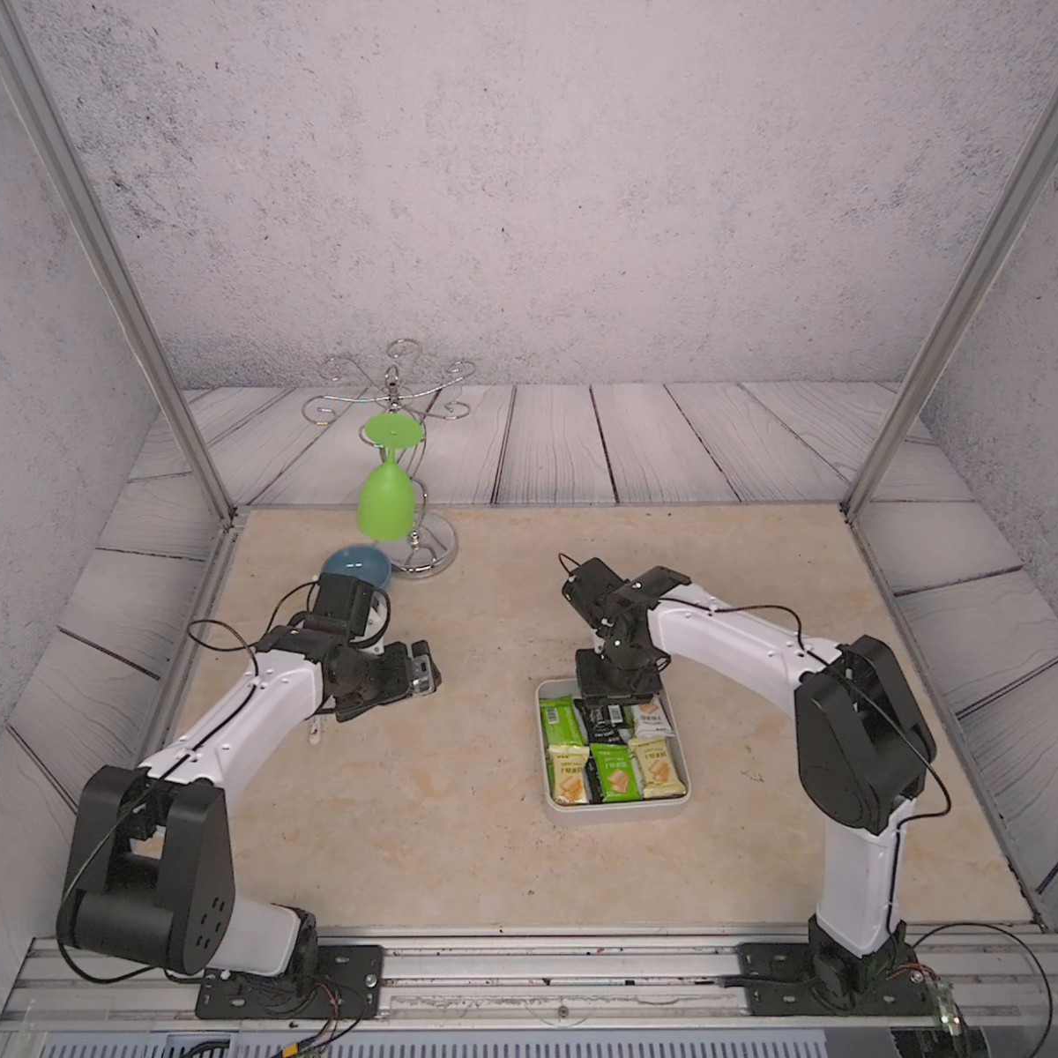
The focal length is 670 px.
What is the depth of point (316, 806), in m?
0.88
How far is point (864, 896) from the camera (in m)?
0.59
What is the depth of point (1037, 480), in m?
0.85
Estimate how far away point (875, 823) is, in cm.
51.2
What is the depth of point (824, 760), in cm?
51.4
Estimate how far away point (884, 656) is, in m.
0.53
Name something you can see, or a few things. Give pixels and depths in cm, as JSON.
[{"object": "green plastic wine glass", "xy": [385, 506], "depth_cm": 90.9}, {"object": "silver wire glass rack", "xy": [429, 549], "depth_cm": 122.1}]
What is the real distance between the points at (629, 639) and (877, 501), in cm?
77.5
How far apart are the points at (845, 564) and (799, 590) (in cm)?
11.3
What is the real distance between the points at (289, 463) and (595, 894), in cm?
85.8
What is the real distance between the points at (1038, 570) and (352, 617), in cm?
86.0
